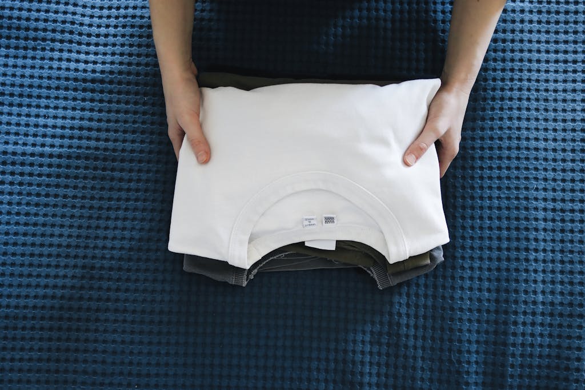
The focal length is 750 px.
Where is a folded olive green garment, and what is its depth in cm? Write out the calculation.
Location: (343, 247)
Edges: (243, 75), (388, 272)
Span in the image = √((388 - 243)² + (272 - 75)²) = 245 px
Physical span ≈ 31.6 cm
Distance = focal length · physical span / span in the image = 750 · 31.6 / 245 = 96.7 cm
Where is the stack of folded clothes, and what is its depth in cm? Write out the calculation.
Location: (302, 249)
Edges: (180, 156), (429, 270)
Span in the image = √((429 - 180)² + (270 - 156)²) = 274 px
Physical span ≈ 35.3 cm
Distance = focal length · physical span / span in the image = 750 · 35.3 / 274 = 96.6 cm
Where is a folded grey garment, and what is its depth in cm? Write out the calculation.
Location: (299, 265)
Edges: (183, 266), (441, 261)
Span in the image = √((441 - 183)² + (266 - 261)²) = 258 px
Physical span ≈ 33.4 cm
Distance = focal length · physical span / span in the image = 750 · 33.4 / 258 = 97.1 cm
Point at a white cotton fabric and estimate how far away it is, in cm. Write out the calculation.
Location: (309, 172)
Edges: (175, 187), (435, 159)
Span in the image = √((435 - 175)² + (187 - 159)²) = 262 px
Physical span ≈ 32.5 cm
Distance = focal length · physical span / span in the image = 750 · 32.5 / 262 = 93.0 cm
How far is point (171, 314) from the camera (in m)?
0.99
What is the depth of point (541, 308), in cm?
100.0
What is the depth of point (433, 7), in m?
1.03
